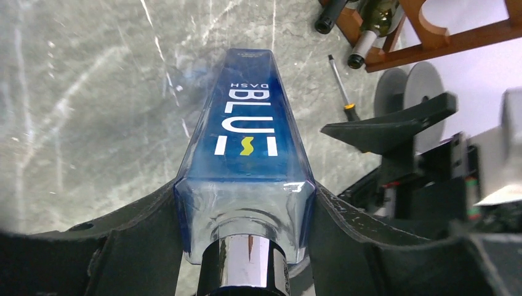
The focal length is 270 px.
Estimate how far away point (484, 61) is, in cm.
59.2
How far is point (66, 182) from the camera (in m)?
0.263
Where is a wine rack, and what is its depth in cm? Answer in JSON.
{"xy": [439, 44], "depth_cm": 43.0}
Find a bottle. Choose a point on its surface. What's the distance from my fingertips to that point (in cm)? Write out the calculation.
Where the fingertips would meet: at (249, 181), depth: about 14.9 cm
Bottle: at (245, 183), depth: about 11.2 cm
Forward = object depth - fingertip depth = 11.2 - 14.9 = -3.7 cm
Right of the fingertips: about 0.0 cm
Down from the fingertips: about -0.3 cm
Distance = sqrt(forward^2 + right^2 + down^2) = sqrt((-3.7)^2 + 0.0^2 + (-0.3)^2) = 3.7 cm
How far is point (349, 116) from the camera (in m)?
0.506
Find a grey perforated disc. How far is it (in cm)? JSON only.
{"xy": [425, 87], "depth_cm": 56.9}
